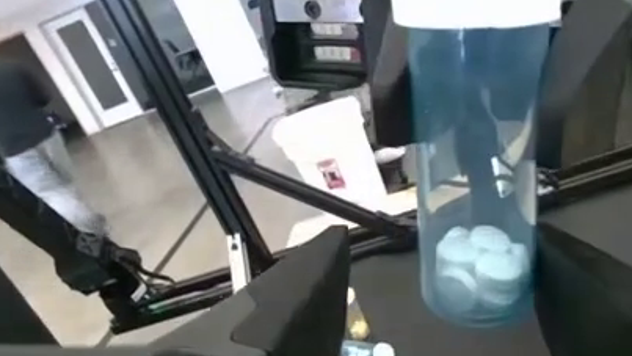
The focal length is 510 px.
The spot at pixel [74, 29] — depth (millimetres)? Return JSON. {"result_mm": 4957}
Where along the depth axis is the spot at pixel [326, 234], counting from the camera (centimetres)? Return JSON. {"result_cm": 10.0}
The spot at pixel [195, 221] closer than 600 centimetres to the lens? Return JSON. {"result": true}
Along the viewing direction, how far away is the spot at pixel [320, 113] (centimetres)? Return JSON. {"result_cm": 257.6}
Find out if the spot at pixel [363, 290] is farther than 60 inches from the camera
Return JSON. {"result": false}
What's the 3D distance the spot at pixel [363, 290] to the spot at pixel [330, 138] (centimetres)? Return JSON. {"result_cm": 187.3}
